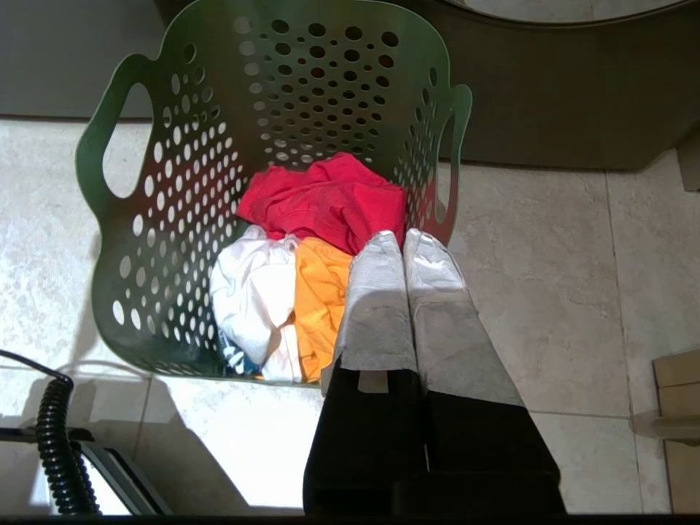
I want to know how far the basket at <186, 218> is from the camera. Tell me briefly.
The basket at <186, 218> appears at a camera distance of 51.7 centimetres.
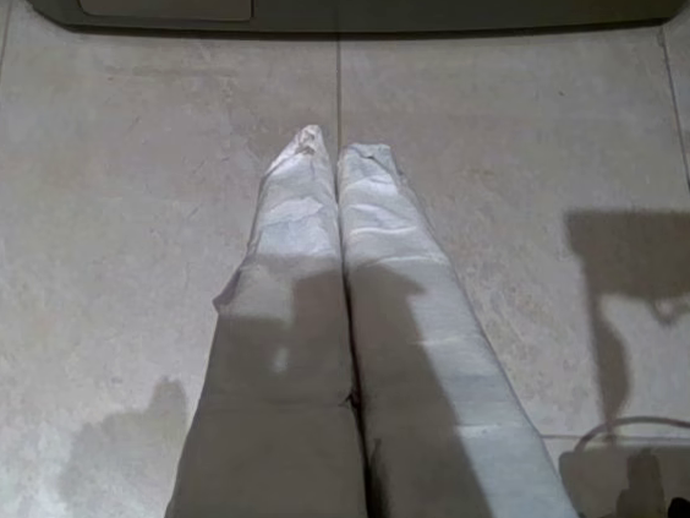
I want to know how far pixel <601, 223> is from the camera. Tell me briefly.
Pixel <601, 223> appears at a camera distance of 76.9 centimetres.
